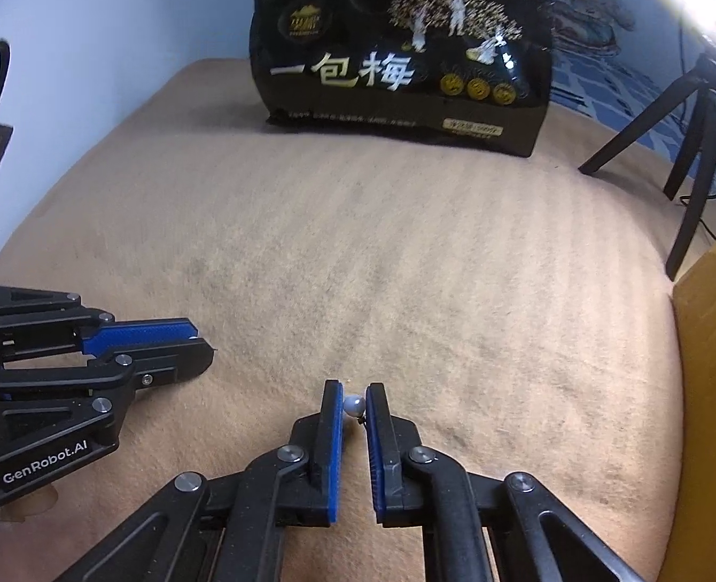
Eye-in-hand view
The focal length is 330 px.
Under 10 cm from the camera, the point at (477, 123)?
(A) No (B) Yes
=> (A)
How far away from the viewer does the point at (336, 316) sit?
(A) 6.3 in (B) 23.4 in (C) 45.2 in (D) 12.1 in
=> (A)
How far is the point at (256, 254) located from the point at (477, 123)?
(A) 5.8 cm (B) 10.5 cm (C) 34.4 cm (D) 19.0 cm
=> (D)
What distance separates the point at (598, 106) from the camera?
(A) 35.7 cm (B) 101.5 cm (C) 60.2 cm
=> (A)
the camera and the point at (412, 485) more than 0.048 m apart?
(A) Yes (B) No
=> (A)
